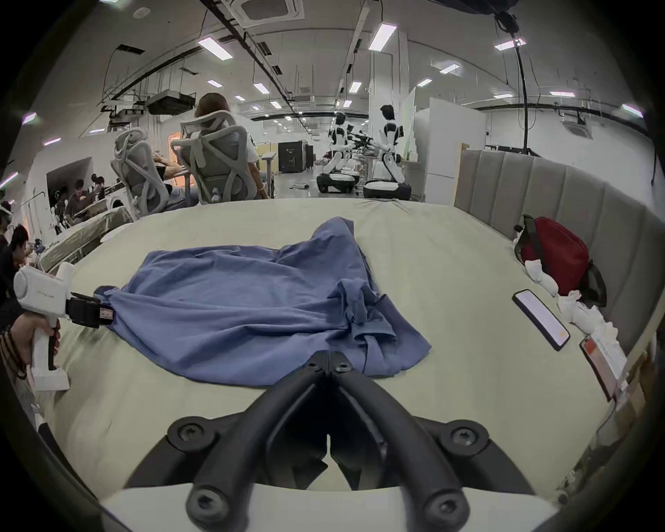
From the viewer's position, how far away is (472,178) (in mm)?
749

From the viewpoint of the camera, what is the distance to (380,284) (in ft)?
1.097

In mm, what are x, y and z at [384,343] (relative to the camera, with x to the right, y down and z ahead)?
(63, 93, 219)

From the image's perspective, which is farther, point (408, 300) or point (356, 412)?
point (408, 300)

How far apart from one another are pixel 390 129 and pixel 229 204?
94.45 inches

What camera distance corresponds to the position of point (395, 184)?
2.601 metres

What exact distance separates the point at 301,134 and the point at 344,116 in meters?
4.494

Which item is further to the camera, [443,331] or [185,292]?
[185,292]

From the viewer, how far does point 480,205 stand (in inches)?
28.42

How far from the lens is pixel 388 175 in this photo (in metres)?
3.243

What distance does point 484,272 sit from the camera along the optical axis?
37.1cm

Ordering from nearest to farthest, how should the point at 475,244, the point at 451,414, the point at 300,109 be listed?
the point at 451,414, the point at 475,244, the point at 300,109

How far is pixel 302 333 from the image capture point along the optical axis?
0.231m

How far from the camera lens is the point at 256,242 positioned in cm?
47.3

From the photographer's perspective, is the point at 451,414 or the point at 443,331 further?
the point at 443,331

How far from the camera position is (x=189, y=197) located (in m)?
1.296

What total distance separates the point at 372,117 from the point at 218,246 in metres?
5.942

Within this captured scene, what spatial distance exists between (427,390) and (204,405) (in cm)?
23.6

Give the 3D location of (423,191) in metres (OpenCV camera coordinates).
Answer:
(1.405, -1.156, 2.698)

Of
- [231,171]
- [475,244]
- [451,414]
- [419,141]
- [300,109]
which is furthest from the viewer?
[300,109]

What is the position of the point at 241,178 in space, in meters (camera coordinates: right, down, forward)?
(-0.561, -0.536, 1.051)

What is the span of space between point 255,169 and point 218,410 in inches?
49.33

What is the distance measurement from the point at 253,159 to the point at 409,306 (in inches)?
44.19
